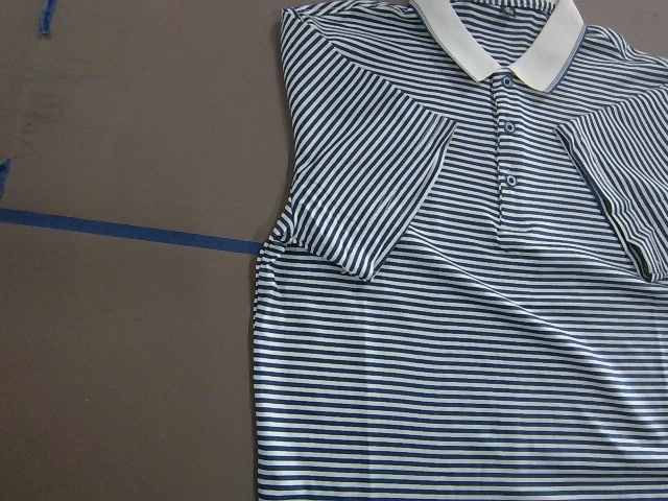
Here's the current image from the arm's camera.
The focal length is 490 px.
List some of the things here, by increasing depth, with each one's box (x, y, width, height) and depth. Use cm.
1. blue tape strip: [0, 209, 262, 46], 33.9 cm
2. blue tape strip: [0, 159, 11, 39], 34.7 cm
3. blue tape strip: [40, 0, 17, 35], 38.1 cm
4. striped polo shirt: [253, 0, 415, 501], 39.0 cm

